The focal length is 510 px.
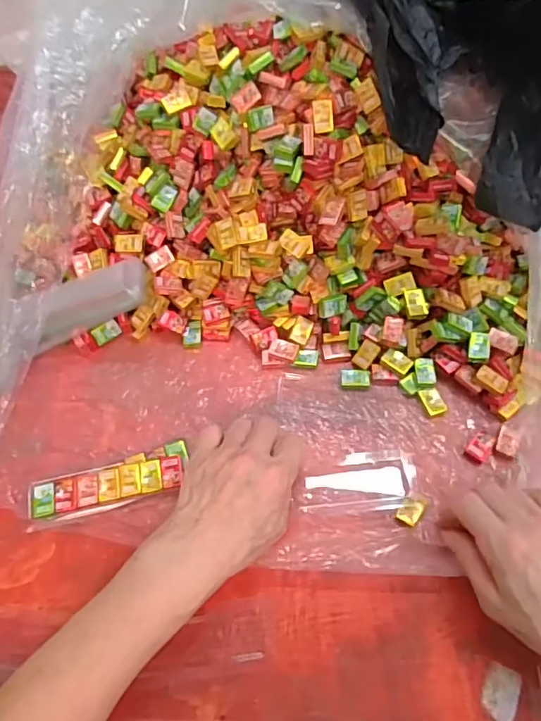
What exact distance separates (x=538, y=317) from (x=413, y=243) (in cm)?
12.1

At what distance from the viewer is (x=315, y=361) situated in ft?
1.551

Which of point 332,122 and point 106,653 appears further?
point 332,122

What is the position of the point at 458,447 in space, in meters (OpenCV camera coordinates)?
(0.159, 0.074, 0.434)

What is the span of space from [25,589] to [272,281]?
0.319m

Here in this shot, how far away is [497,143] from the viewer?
1.401 feet

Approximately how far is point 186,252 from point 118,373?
0.130 metres

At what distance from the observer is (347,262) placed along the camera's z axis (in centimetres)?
46.6

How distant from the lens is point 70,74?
17.95 inches

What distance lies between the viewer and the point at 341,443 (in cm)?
44.1

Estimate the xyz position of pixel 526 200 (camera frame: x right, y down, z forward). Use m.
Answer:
(0.210, -0.131, 0.421)

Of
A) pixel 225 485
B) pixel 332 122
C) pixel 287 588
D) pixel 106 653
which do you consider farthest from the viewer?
pixel 332 122

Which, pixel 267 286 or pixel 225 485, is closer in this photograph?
pixel 225 485

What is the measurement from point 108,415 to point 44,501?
0.298ft

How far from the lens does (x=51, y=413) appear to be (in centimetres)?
46.4

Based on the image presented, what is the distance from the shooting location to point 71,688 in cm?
27.8

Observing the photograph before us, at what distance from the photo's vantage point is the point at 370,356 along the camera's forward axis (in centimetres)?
46.9

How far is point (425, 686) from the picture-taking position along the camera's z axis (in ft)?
1.167

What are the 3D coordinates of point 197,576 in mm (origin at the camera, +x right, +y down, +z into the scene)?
(-46, 135, 322)

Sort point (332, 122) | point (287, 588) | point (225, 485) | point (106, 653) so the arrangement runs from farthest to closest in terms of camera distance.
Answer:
point (332, 122) → point (287, 588) → point (225, 485) → point (106, 653)

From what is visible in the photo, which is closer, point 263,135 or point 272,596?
point 272,596

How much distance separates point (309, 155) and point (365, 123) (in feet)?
0.197

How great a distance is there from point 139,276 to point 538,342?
34.2 cm
